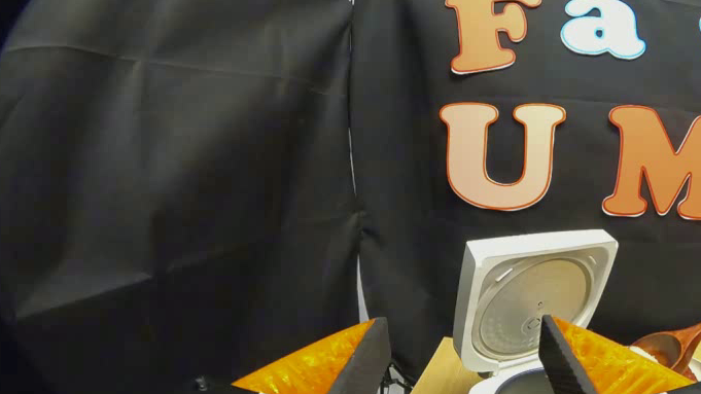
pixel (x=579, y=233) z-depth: 12.9 inches
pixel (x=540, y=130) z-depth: 26.6 inches
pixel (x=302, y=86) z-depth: 32.1 inches
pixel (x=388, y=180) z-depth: 37.0 inches
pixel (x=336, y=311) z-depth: 35.9 inches
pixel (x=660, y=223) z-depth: 20.3 inches
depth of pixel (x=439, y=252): 34.7 inches
